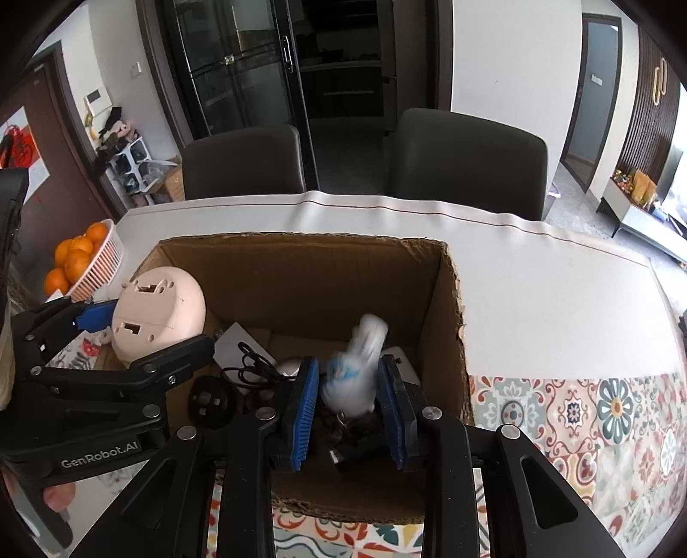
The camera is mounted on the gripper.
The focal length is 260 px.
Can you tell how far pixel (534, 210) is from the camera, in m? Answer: 0.48 metres
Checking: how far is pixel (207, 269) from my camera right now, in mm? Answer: 205 millimetres
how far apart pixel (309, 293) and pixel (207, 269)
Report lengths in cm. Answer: 9 centimetres
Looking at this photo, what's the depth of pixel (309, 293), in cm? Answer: 21 centimetres
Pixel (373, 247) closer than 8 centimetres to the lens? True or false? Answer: false
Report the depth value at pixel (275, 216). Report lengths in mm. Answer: 438 millimetres
